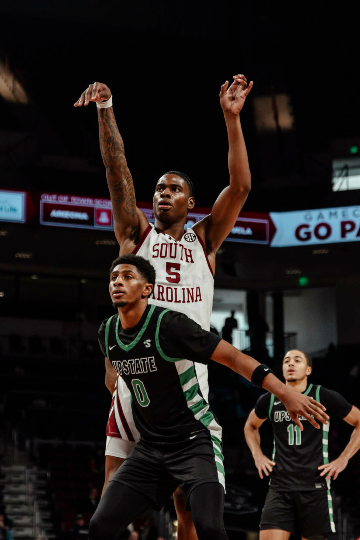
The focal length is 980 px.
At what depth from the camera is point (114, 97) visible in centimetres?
2779

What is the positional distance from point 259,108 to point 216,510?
25873 mm

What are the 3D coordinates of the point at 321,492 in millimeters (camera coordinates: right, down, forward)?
(1153, 1816, 7979)

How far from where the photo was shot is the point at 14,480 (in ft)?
73.9

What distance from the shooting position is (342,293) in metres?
31.5

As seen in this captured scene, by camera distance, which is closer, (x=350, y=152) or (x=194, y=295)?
(x=194, y=295)

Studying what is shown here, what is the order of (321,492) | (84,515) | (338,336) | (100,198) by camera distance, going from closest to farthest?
(321,492), (84,515), (100,198), (338,336)

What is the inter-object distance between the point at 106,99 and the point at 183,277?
1.17 meters

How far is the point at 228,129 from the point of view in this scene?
20.0ft

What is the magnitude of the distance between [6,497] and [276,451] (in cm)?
1476

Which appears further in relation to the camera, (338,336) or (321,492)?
(338,336)

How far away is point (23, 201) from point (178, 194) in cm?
1877

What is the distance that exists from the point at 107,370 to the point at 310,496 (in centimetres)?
246

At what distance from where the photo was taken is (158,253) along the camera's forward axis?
19.3ft

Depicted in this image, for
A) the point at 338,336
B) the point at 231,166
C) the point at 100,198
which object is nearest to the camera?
the point at 231,166

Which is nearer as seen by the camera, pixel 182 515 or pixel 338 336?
pixel 182 515

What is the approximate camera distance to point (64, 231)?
25.6m

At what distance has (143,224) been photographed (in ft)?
20.1

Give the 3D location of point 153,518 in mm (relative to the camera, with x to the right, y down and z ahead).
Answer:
(-542, 5056, 19903)

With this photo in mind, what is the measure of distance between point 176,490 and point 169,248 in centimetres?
143

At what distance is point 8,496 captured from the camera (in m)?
21.9

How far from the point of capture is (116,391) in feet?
18.6

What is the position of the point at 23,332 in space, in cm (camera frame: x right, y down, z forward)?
(-481, 191, 2980)
